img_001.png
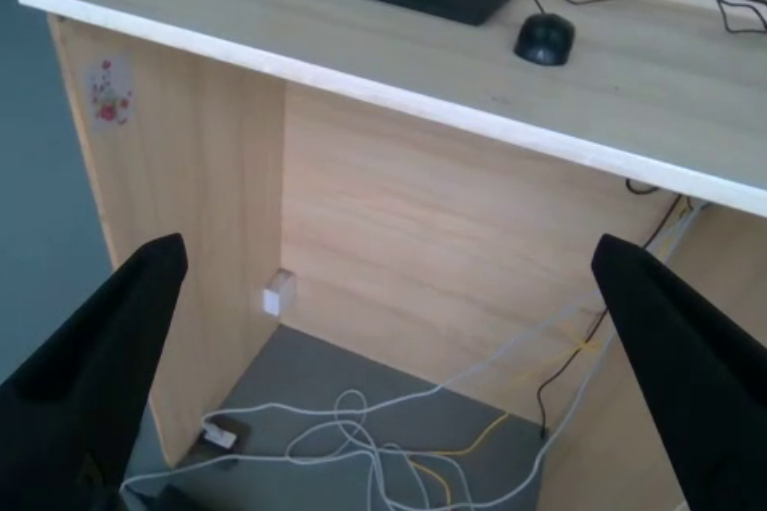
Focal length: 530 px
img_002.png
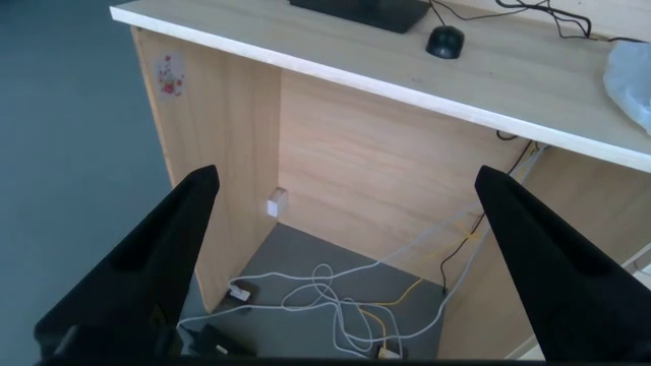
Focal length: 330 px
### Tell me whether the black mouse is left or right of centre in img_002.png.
Right.

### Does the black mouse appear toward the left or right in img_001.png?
Right.

